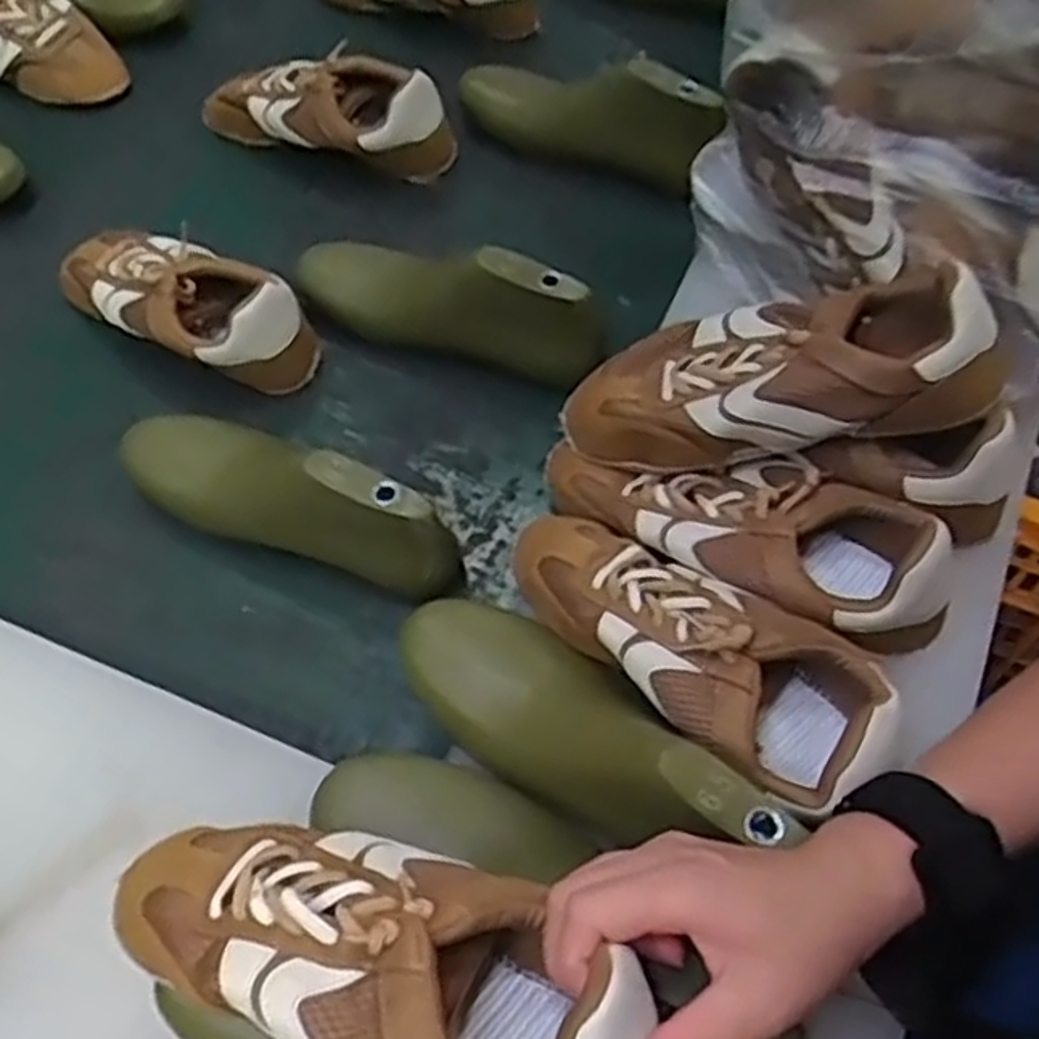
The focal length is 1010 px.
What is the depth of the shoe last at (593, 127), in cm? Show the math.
Opposite edges: (467, 69), (715, 136)
Real size across the line of sight ≈ 20.5 cm
Apparent size = √((715 - 467)² + (136 - 69)²) = 257 px
Distance = focal length · real size / apparent size = 1010 · 20.5 / 257 = 80.6 cm
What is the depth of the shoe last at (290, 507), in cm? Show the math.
Opposite edges: (120, 445), (460, 557)
Real size across the line of sight ≈ 22.1 cm
Apparent size = √((460 - 120)² + (557 - 445)²) = 358 px
Distance = focal length · real size / apparent size = 1010 · 22.1 / 358 = 62.3 cm
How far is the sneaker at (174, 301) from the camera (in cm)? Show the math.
Opposite edges: (70, 251), (321, 360)
Real size across the line of sight ≈ 19.8 cm
Apparent size = √((321 - 70)² + (360 - 251)²) = 274 px
Distance = focal length · real size / apparent size = 1010 · 19.8 / 274 = 73.0 cm
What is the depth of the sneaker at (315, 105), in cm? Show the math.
Opposite edges: (205, 99), (458, 156)
Real size across the line of sight ≈ 21.7 cm
Apparent size = √((458 - 205)² + (156 - 99)²) = 259 px
Distance = focal length · real size / apparent size = 1010 · 21.7 / 259 = 84.6 cm
